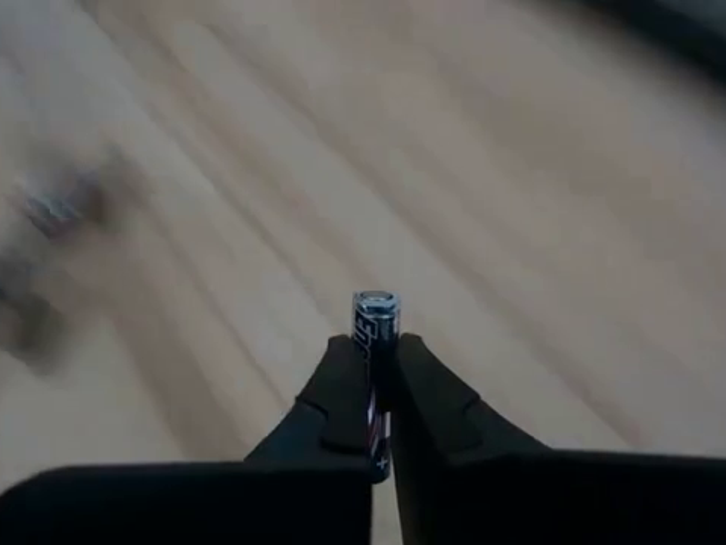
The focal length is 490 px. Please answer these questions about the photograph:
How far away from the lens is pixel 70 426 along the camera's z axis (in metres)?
0.227

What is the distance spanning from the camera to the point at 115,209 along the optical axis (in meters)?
0.263

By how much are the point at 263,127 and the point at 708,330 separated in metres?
0.219

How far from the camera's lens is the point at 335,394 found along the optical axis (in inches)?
3.00

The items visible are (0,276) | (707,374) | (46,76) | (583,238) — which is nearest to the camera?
(707,374)

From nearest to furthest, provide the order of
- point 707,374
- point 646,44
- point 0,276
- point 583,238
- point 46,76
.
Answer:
point 707,374
point 583,238
point 646,44
point 0,276
point 46,76

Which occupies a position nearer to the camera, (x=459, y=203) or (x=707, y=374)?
(x=707, y=374)

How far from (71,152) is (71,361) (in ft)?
0.427

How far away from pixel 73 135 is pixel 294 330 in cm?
19.6

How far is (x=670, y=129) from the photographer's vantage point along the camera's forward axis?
223 mm

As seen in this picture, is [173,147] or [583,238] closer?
[583,238]

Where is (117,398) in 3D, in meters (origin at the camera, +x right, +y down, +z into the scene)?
(-0.119, 0.061, 0.227)

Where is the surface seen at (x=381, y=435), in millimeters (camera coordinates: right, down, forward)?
(3, 30, 91)

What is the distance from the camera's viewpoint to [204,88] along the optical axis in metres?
0.281

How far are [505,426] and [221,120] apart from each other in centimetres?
24.9

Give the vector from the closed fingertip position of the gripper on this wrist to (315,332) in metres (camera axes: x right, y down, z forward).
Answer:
(-0.023, 0.008, 0.112)

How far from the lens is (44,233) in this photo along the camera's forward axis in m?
0.267

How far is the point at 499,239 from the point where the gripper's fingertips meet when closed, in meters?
0.130

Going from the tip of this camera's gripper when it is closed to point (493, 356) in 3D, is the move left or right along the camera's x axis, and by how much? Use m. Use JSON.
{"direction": "right", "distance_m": 0.051}

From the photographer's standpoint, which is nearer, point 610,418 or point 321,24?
point 610,418

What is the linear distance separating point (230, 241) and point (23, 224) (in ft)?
0.448

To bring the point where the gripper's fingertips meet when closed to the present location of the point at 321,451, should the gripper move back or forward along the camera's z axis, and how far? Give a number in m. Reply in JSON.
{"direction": "back", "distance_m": 0.050}

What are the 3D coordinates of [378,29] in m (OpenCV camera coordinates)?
(0.008, -0.133, 0.271)

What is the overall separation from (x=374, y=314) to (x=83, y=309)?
0.687 ft

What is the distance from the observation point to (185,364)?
0.745 ft

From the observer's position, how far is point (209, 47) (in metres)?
0.291

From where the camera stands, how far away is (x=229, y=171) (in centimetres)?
25.8
